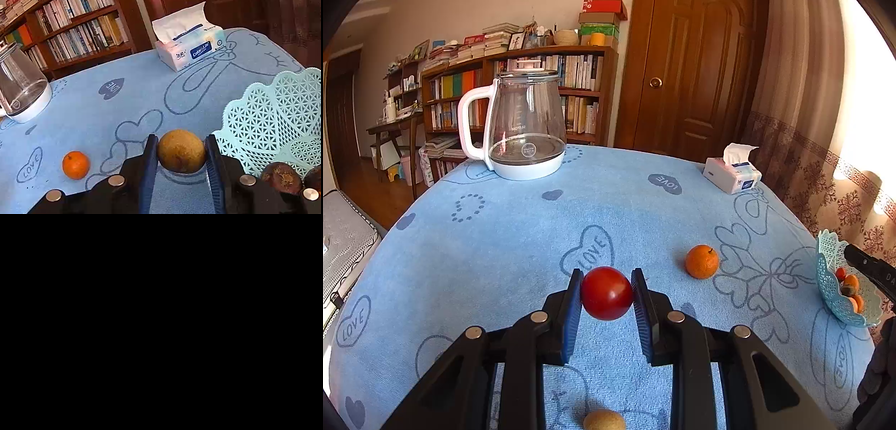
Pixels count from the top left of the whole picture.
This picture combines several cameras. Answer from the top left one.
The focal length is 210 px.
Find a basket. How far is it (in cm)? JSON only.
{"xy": [302, 104], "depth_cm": 21.8}
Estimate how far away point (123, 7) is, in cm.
114.3
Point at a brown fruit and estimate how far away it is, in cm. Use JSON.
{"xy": [181, 151], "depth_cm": 10.8}
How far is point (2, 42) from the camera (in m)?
1.511
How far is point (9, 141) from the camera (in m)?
0.362
